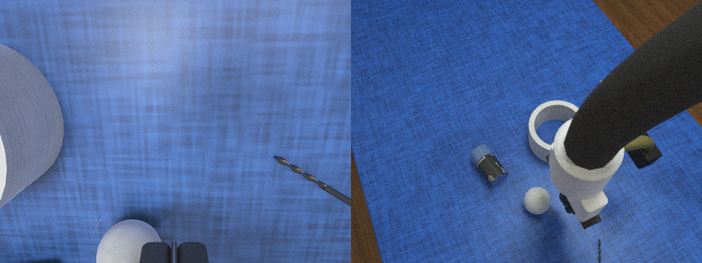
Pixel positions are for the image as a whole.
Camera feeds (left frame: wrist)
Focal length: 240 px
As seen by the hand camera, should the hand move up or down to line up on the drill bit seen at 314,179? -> Up
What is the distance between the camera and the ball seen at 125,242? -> ~13.1 cm
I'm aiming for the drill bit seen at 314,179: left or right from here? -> Right
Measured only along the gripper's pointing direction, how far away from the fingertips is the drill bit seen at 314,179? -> ~3.9 cm
